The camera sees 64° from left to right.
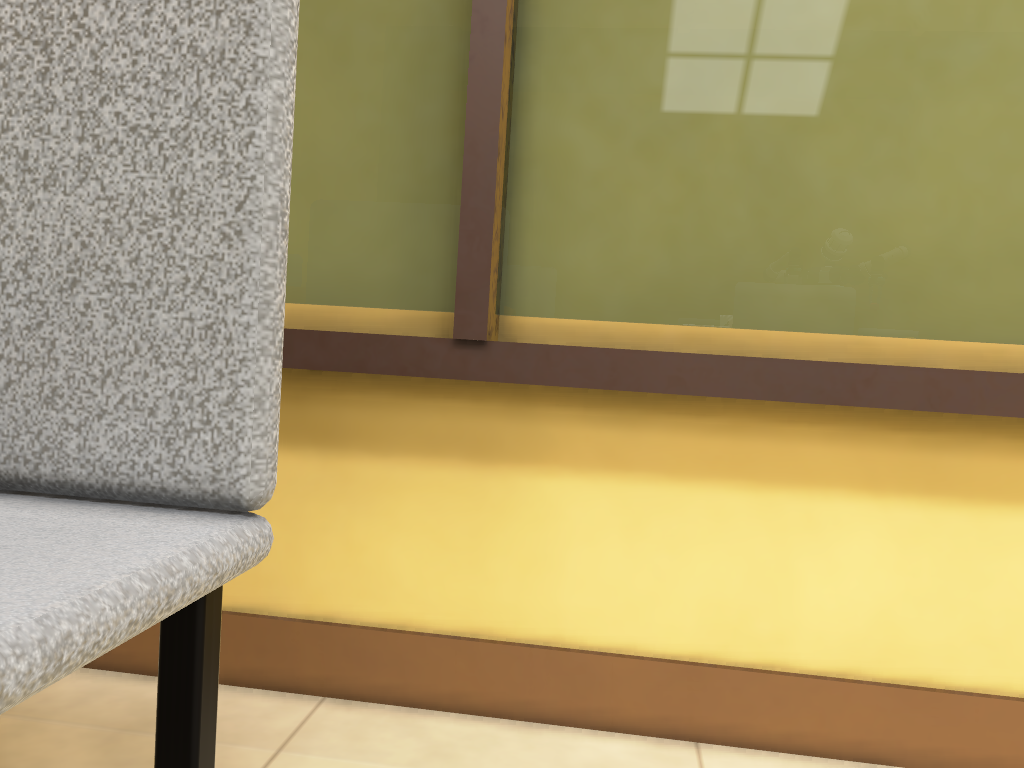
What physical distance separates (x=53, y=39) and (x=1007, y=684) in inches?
56.33

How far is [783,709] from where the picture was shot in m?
1.25

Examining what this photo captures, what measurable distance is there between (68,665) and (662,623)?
100.9cm

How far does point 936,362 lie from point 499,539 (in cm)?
71.4

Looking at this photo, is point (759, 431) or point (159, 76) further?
point (759, 431)

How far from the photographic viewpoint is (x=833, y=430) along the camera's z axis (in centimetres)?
124.1

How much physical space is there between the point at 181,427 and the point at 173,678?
19.0 cm

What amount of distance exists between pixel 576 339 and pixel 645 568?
1.229 feet

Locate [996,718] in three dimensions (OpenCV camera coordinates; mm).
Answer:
(714, 493, 1212)

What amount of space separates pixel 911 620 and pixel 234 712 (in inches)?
41.14

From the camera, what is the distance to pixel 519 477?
130.8 cm

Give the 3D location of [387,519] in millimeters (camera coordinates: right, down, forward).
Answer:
(-203, 221, 1340)

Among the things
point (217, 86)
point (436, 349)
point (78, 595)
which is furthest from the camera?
point (436, 349)

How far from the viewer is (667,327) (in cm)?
126.8

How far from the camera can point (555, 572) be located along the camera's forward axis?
1.31 m

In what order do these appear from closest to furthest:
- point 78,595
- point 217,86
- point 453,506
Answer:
point 78,595
point 217,86
point 453,506

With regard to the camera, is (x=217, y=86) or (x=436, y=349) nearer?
(x=217, y=86)

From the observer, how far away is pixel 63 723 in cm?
121.0

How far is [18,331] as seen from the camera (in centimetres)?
65.3

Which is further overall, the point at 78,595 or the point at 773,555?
the point at 773,555

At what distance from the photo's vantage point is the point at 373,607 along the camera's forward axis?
53.11 inches

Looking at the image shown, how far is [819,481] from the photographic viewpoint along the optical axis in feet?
4.09

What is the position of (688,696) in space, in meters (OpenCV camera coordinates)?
(0.273, 0.483, 1.271)
